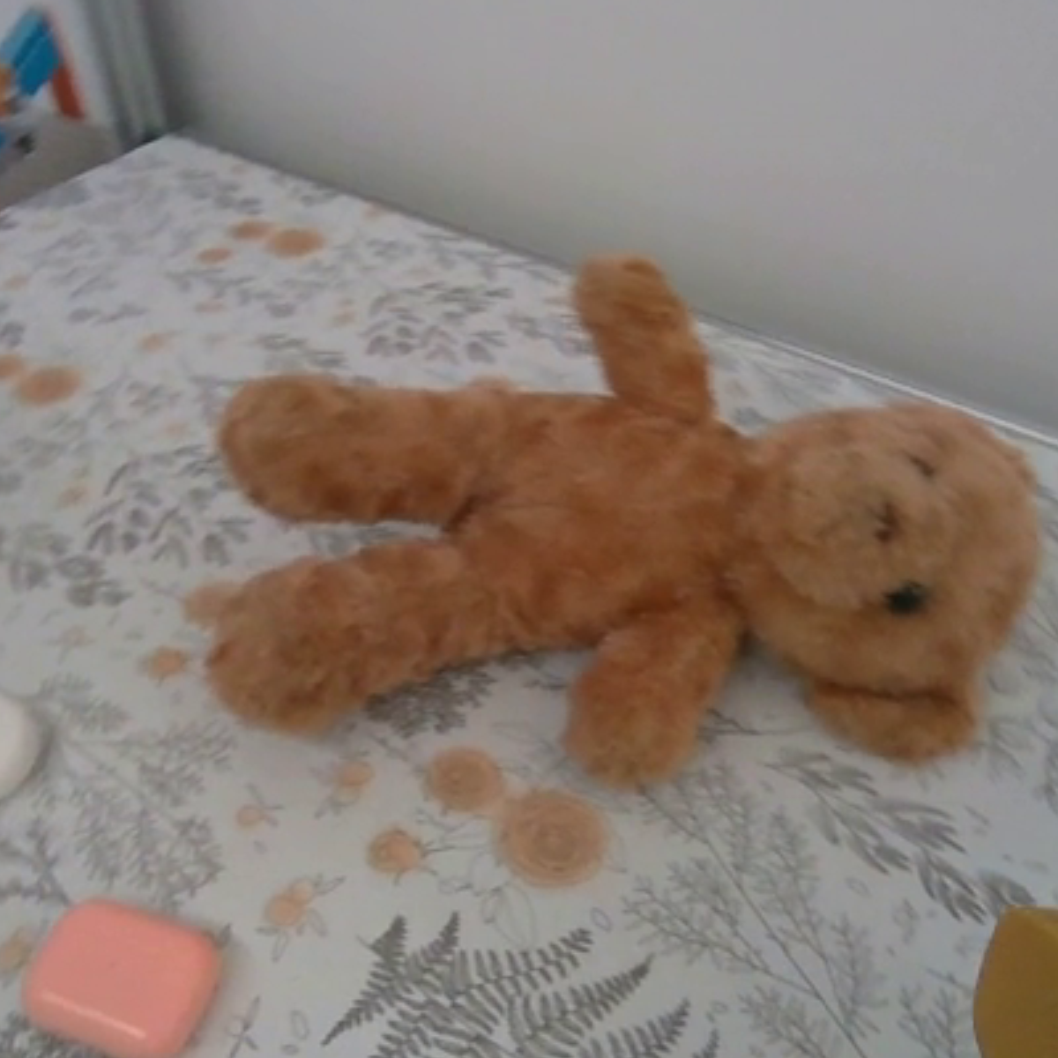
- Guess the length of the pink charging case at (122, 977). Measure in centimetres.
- 6.0 cm
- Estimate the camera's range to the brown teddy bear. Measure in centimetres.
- 39.2 cm
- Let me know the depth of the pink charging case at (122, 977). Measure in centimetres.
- 33.1 cm
